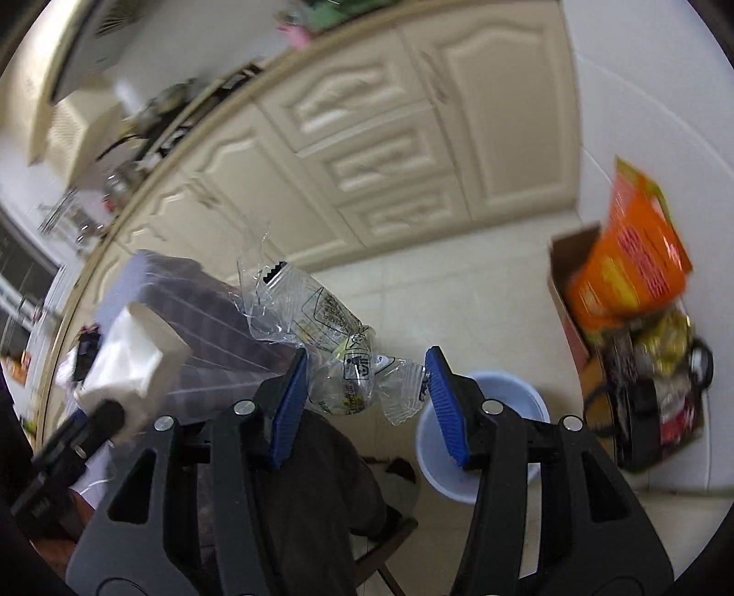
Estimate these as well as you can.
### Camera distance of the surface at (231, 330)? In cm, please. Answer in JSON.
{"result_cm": 37.1}

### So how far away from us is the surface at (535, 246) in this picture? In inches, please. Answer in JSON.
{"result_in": 32.9}

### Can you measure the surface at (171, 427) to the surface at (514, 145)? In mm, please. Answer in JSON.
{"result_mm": 864}

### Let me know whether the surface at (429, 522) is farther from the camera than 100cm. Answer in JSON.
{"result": false}

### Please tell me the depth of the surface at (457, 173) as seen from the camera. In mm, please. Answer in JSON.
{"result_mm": 757}

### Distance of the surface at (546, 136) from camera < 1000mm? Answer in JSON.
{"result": true}

